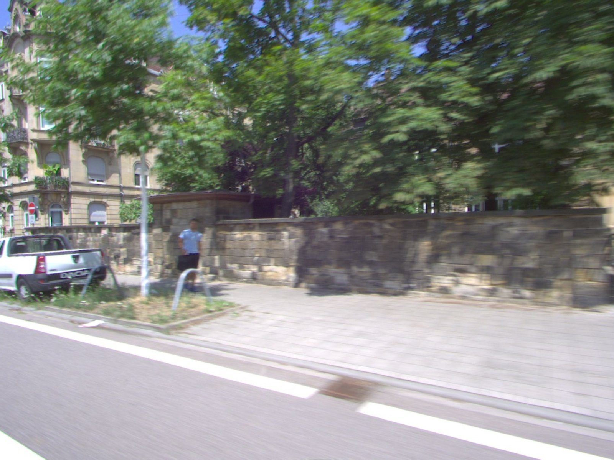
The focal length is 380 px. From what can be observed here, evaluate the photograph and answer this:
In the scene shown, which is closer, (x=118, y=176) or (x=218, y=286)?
(x=218, y=286)

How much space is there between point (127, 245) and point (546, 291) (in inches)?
507

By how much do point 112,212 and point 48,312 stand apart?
28040 mm

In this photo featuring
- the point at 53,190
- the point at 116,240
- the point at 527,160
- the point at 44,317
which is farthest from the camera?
the point at 53,190

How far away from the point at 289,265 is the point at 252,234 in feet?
4.99

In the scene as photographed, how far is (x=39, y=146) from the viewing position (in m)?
29.6

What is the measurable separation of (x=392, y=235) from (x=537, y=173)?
2963 mm

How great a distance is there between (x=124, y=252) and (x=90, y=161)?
883 inches

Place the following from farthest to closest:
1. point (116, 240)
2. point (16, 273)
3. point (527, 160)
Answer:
1. point (116, 240)
2. point (16, 273)
3. point (527, 160)

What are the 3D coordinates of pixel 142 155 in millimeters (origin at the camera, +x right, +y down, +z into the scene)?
(-3308, -1454, 7744)

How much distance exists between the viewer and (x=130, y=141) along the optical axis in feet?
21.2

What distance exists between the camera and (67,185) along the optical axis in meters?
30.5

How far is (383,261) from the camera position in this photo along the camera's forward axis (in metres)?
8.39

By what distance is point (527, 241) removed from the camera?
684 centimetres

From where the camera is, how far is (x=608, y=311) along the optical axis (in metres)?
6.35

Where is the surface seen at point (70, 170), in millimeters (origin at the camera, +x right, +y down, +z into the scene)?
(-18787, -4589, 30729)

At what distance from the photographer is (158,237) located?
41.6 ft

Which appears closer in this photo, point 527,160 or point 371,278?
point 527,160

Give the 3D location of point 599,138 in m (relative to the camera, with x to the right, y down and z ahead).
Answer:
(4.63, -1.39, 5.84)

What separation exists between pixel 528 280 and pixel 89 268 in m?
9.90

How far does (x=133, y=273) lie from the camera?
534 inches

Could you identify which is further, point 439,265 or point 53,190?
point 53,190

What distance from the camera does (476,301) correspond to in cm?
734
